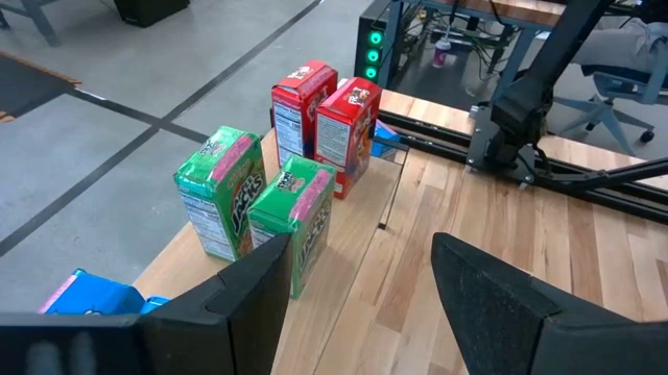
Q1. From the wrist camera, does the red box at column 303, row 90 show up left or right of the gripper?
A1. Easy: left.

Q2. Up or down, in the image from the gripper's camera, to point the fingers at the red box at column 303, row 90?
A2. Shift up.

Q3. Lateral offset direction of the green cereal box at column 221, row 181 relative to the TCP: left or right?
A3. The green cereal box at column 221, row 181? left.

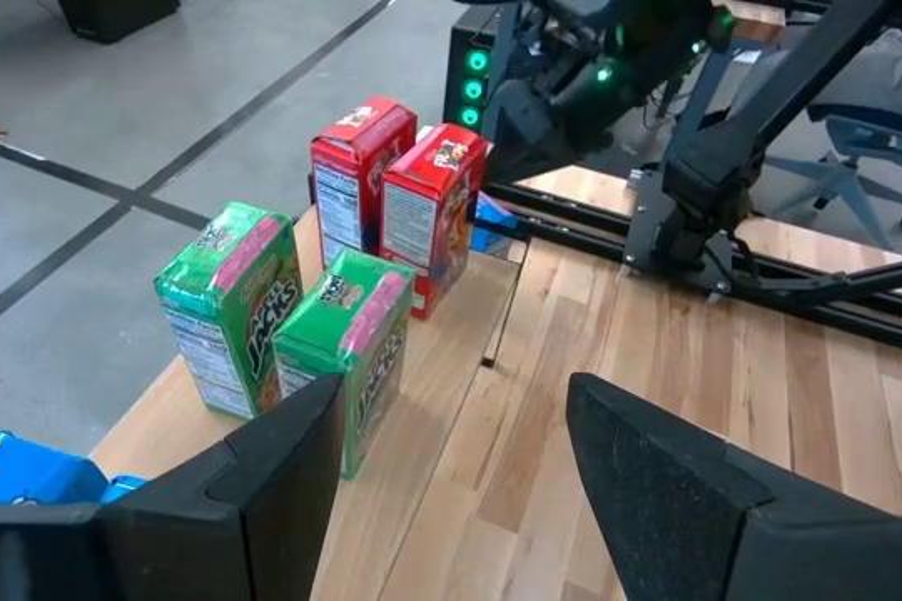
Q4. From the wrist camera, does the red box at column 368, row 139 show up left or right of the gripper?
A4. Easy: left.

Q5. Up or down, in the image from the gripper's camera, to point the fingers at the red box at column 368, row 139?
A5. Shift up.

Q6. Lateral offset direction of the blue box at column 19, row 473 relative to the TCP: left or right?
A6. The blue box at column 19, row 473? left.

